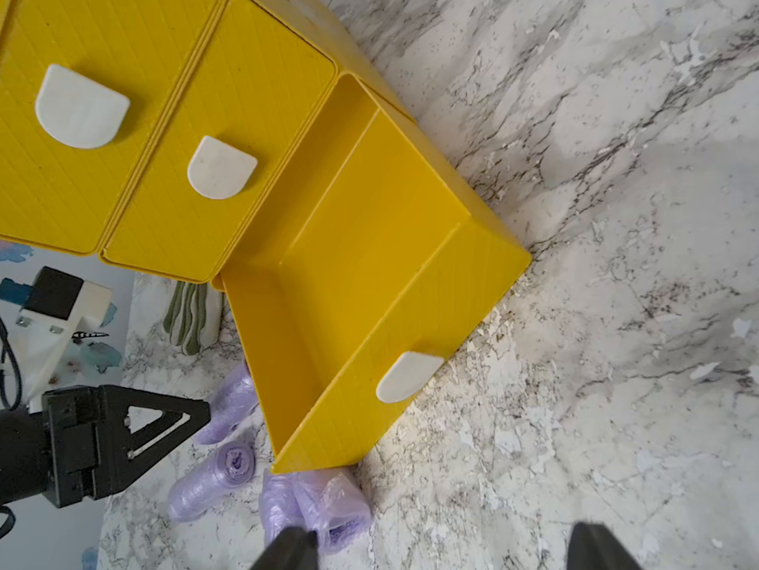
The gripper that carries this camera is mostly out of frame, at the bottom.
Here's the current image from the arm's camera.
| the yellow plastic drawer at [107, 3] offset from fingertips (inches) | 6.0 to the left; 4.0 up; 7.4 forward |
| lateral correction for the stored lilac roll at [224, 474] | left |
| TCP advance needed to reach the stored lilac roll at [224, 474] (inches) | 8.4 |
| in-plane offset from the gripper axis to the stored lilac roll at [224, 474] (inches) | 6.7 to the left; 8.2 down |
